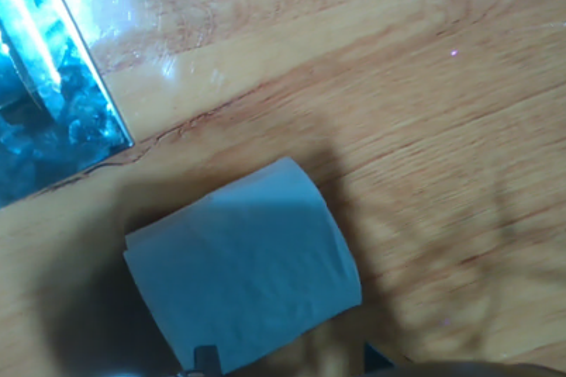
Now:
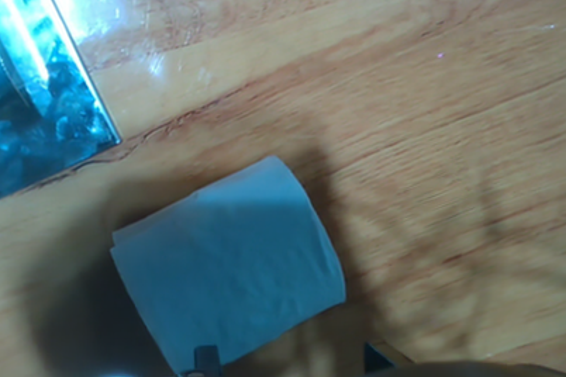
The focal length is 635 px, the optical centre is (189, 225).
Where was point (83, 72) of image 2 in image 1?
[96, 75]
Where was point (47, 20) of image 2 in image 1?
[59, 23]
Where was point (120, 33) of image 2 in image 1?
[132, 35]
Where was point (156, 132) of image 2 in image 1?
[169, 135]
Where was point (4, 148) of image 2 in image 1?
[17, 152]
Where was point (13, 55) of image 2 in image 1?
[25, 58]
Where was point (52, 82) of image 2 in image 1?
[65, 85]
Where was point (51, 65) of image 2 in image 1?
[63, 68]
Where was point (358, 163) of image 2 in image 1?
[372, 164]
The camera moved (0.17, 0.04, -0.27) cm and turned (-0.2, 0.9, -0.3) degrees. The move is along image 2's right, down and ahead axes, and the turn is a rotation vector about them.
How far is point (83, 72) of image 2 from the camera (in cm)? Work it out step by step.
Same point in image 1: (96, 75)
Lens distortion: small
With the camera's turn undone = (96, 75) rotated by (0.2, -0.9, 0.3) degrees = (87, 72)
Shift in x = 87 - 83 = 4 px, too small to triangulate
Depth ~ 38.3 cm
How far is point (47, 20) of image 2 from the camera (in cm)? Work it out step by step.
Same point in image 1: (59, 23)
Lens distortion: small
With the camera's turn undone = (59, 23) rotated by (0.2, -0.9, 0.3) degrees = (49, 19)
Shift in x = 49 - 47 = 2 px, too small to triangulate
Depth ~ 37.4 cm
